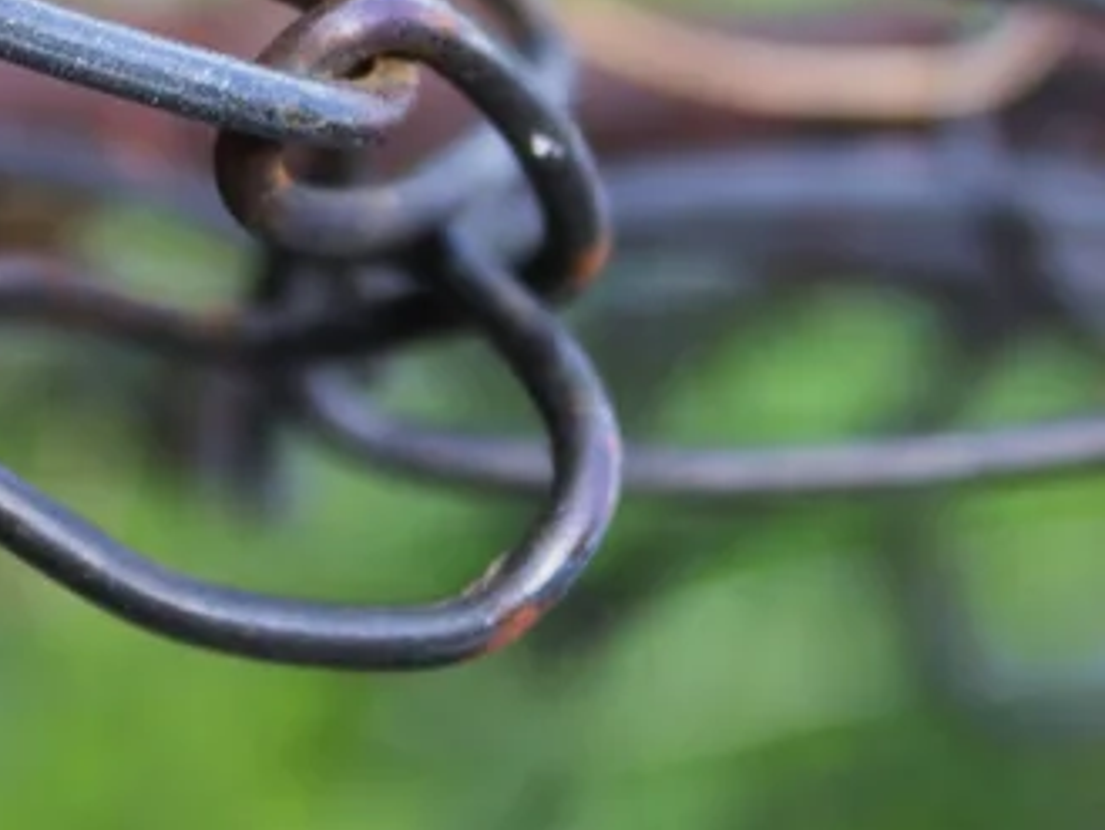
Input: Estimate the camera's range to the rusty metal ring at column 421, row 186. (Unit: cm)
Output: 15.9 cm
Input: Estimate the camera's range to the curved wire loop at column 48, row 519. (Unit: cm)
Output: 14.0 cm
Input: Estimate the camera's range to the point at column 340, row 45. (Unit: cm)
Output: 14.0 cm
